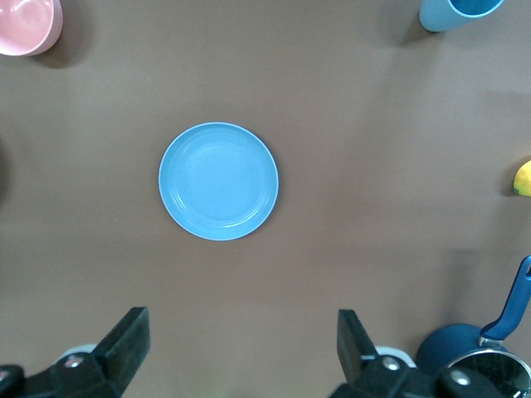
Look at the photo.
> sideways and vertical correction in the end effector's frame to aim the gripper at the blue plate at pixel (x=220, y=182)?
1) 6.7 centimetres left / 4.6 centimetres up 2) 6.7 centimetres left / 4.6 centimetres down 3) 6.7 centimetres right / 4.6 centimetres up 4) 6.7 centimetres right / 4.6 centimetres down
1
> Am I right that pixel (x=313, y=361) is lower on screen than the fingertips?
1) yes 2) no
1
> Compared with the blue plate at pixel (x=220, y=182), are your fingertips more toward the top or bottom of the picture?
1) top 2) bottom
2
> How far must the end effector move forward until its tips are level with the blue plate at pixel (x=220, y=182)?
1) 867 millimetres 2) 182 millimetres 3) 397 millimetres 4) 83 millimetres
3
